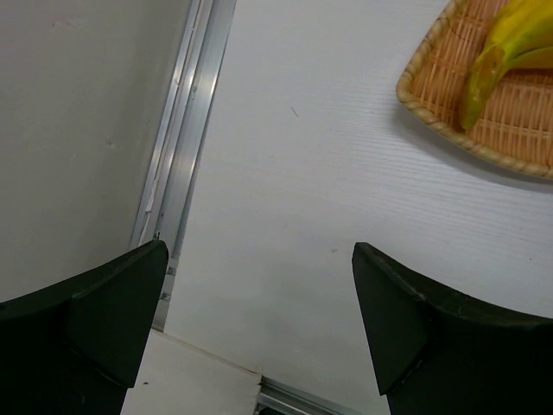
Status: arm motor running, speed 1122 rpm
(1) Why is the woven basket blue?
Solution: It isn't blue; it's tan.
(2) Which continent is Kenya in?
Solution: Kenya is in Africa.
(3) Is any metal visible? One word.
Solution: Yes
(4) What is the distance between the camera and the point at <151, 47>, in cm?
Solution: 37.6 cm
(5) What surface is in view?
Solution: A white tabletop
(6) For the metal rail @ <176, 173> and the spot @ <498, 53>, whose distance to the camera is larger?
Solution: the metal rail
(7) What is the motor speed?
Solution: 1122 rpm
